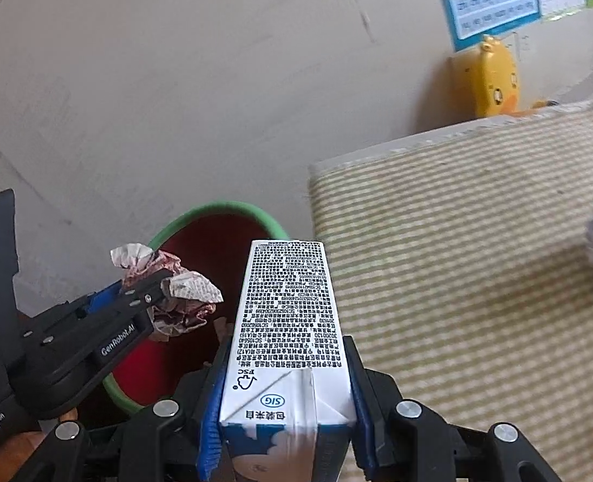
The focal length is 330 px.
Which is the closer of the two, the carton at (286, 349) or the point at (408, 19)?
Depth-wise, of the carton at (286, 349) and the point at (408, 19), the nearer is the carton at (286, 349).
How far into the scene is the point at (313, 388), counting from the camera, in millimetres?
The point at (313, 388) appears at a camera distance of 87mm.
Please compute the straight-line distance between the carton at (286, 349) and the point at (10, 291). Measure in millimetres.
The Euclidean distance from the carton at (286, 349) to the point at (10, 291) measures 121mm.
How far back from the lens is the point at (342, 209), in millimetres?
Measured from the camera, the point at (342, 209) is 337mm away.
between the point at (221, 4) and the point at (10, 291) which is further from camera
Of the point at (221, 4) and the point at (10, 291), the more distant from the viewpoint is the point at (221, 4).
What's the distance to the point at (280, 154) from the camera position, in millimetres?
The estimated depth of the point at (280, 154) from the camera is 572mm.
